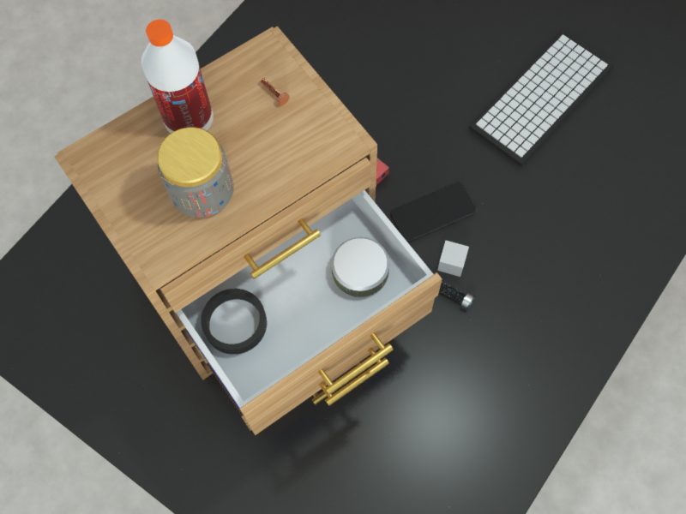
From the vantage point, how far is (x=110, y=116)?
2.69 metres

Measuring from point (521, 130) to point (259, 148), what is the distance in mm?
682

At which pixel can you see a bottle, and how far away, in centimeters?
[175, 79], 105.1 centimeters

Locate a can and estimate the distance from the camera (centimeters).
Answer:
[360,266], 124.1 centimeters

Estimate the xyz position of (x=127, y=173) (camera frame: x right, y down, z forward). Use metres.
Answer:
(-0.292, -0.113, 1.157)

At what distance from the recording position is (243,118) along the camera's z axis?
46.76 inches

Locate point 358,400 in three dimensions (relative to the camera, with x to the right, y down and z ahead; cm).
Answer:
(2.7, 24.8, 147.5)

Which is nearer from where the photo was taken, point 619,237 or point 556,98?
point 619,237

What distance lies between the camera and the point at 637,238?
1.58 meters

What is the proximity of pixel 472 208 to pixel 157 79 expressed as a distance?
737 mm

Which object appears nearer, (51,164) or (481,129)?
(481,129)

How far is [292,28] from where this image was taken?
1.78 metres

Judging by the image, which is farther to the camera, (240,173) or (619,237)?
(619,237)

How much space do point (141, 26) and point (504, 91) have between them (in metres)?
1.55

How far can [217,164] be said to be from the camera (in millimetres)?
1049

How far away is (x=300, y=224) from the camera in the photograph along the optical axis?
117.5cm

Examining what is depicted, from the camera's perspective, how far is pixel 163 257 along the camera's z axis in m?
1.11

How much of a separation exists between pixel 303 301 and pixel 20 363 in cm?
58.4

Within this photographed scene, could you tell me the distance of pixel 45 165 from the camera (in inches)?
103.32
